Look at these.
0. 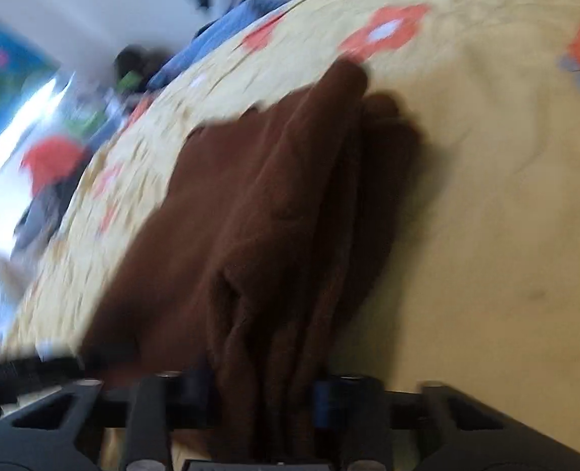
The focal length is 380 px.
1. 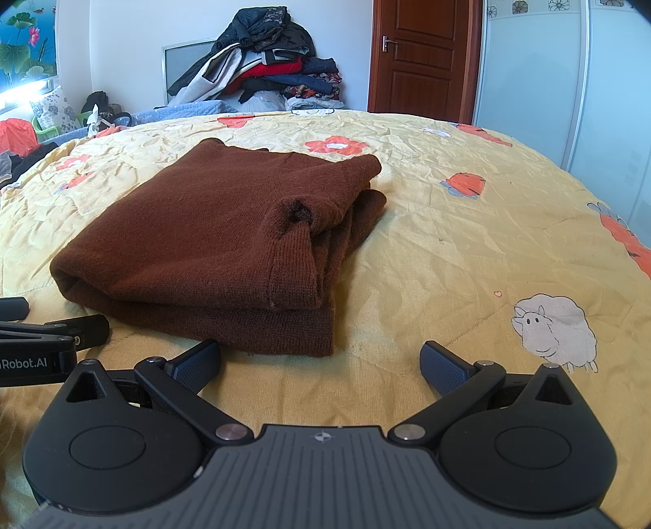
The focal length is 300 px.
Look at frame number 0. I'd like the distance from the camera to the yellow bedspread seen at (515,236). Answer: approximately 12.5 centimeters
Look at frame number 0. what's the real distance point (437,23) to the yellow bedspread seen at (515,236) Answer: approximately 20.9 centimeters
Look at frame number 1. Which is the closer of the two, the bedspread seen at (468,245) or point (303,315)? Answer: point (303,315)
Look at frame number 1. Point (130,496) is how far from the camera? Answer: approximately 3.2 centimeters
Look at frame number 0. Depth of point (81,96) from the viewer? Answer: approximately 219.2 centimeters
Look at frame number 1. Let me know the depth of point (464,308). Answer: approximately 16.7 centimeters
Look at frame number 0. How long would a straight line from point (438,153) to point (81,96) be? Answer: approximately 268.1 centimeters
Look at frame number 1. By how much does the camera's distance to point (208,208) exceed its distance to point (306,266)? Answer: approximately 6.1 centimeters
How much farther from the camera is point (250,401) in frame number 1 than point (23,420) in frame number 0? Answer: 6.2 centimeters
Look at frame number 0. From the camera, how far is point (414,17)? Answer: approximately 27.4 centimeters
